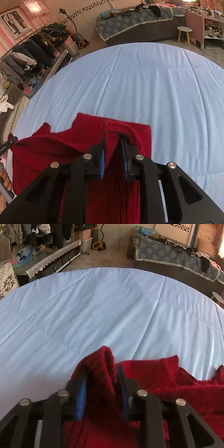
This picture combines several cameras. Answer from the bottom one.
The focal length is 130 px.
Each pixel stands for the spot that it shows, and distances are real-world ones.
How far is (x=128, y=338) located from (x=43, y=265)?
5.577 ft

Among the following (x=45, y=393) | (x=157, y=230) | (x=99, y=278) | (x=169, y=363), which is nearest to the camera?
(x=45, y=393)

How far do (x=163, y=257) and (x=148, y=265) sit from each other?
261mm

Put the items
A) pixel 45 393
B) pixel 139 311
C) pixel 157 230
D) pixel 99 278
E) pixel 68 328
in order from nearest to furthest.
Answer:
pixel 45 393, pixel 68 328, pixel 139 311, pixel 99 278, pixel 157 230

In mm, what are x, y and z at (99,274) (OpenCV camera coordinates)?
(-38, -199, 382)

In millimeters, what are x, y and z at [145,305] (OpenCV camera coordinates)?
(84, -73, 305)

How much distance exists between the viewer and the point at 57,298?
289mm

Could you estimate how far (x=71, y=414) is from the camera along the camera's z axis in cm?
6.2

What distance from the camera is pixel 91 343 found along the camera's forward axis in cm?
22.3

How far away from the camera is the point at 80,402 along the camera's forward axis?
7.1 centimetres

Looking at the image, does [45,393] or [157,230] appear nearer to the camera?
[45,393]

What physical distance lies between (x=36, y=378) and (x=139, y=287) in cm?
34.1

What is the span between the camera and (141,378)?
0.183 meters

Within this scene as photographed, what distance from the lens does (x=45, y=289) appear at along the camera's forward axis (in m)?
0.309

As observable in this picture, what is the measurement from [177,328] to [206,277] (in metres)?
2.006

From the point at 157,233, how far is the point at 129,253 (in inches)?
43.36

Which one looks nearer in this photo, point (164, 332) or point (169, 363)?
point (169, 363)

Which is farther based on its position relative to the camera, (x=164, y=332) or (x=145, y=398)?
(x=164, y=332)

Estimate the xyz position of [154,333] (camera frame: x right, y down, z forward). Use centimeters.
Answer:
(8.5, -0.5, 25.4)

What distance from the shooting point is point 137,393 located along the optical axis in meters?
0.078

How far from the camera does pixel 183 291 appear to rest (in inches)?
15.67

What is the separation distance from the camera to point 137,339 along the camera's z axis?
0.790 feet

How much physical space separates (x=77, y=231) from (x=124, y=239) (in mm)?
1514
